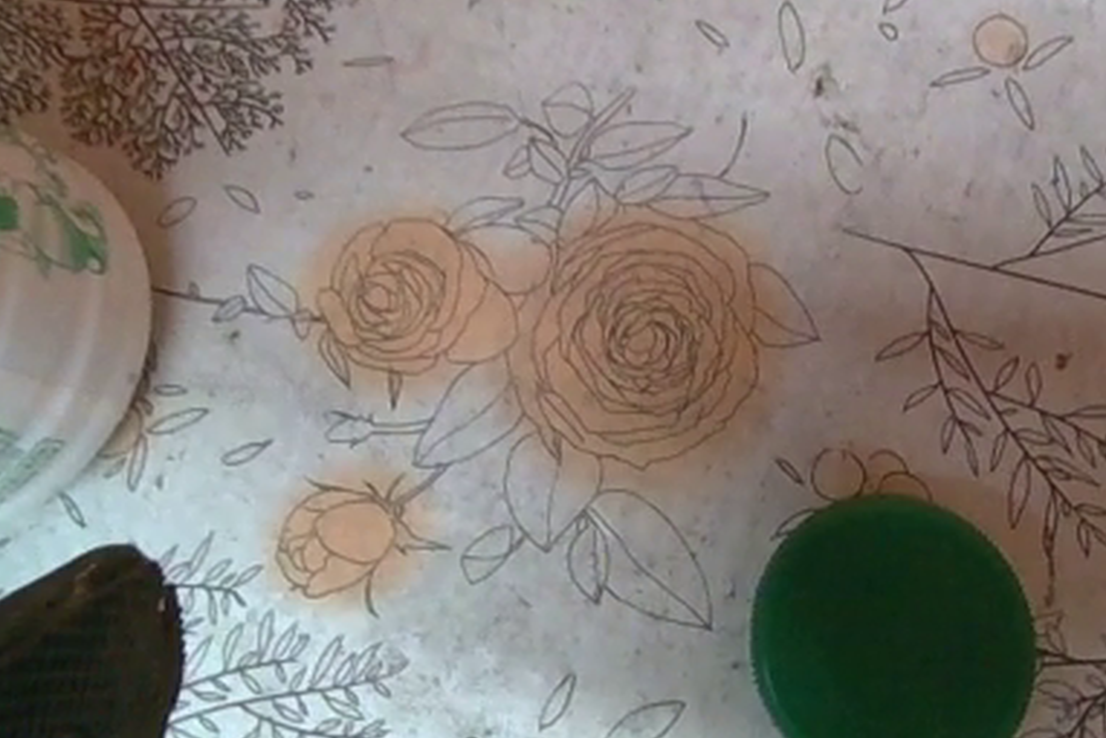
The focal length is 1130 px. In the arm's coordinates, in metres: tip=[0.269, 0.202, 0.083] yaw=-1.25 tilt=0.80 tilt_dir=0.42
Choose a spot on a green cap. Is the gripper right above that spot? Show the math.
Green cap: at (893, 617)
Where the gripper would land: (749, 593)
Error right in the image ≈ 0.020 m
Error up in the image ≈ -0.003 m
Image right, in the arm's axes = (cos(yaw), sin(yaw)) = (cos(-1.25), sin(-1.25)) = (0.315, -0.949)
Image up, in the arm's axes = (-sin(yaw), cos(yaw)) = (0.949, 0.315)
Move = error right × image right + error up × image up = 0.020 × (0.315, -0.949) + (-0.003) × (0.949, 0.315) = (0.003, -0.020) m
Target = tip + move = (0.269, 0.202) + (0.003, -0.020) = (0.272, 0.182) m
Distance to move = √(0.003² + (-0.020)²) = 0.02022 m
Lined up (within 0.02 m)? 0.02022 ≥ 0.02, so no
